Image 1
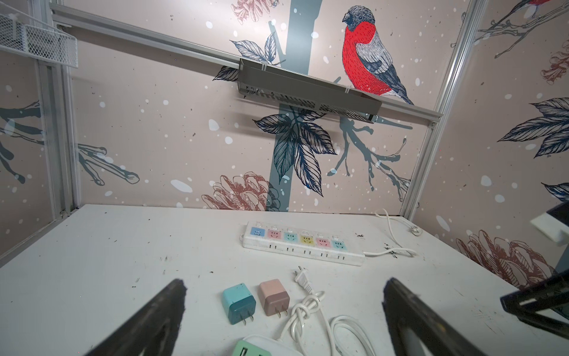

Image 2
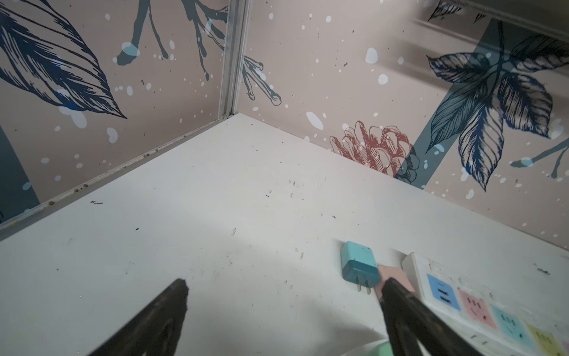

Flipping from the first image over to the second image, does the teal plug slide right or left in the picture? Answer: right
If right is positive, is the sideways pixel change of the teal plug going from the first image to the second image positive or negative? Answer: positive
